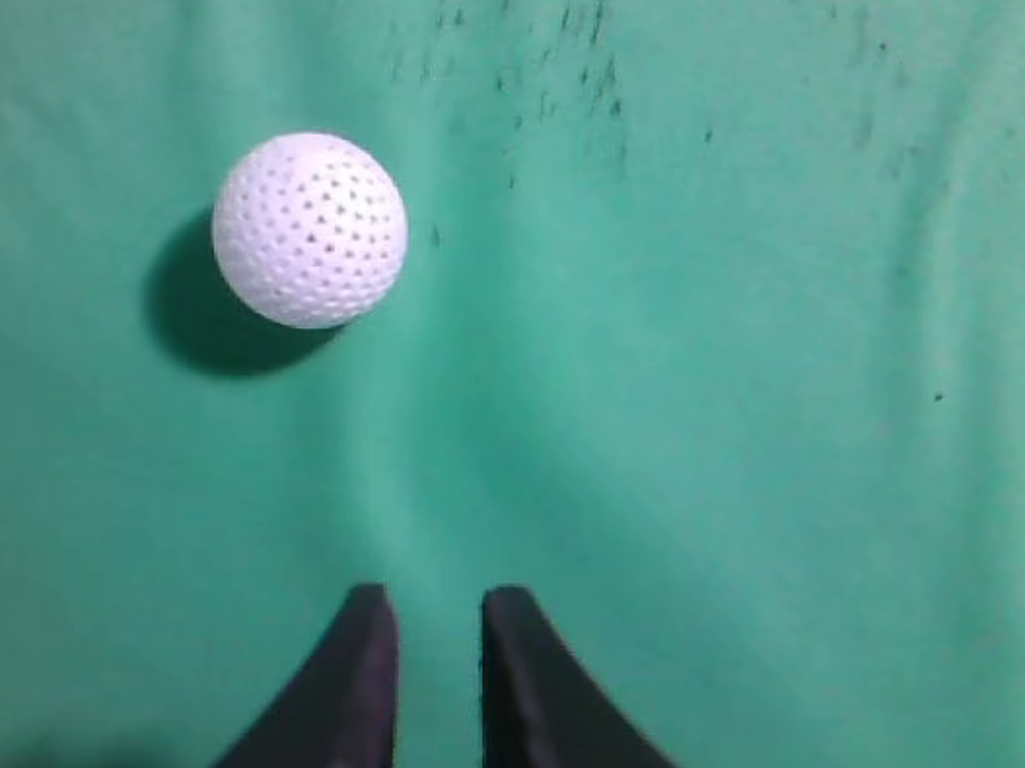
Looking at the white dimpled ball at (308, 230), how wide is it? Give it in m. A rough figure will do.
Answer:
0.04 metres or so.
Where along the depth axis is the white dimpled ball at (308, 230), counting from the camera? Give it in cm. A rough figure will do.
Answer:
18 centimetres.
